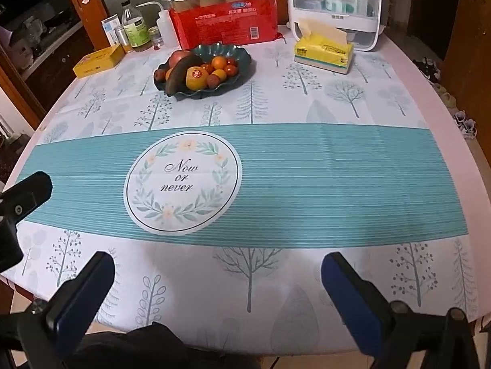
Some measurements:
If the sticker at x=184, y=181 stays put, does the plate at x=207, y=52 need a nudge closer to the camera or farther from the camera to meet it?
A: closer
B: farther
A
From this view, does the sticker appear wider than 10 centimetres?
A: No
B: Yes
B
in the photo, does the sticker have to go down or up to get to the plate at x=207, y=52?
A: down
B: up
B
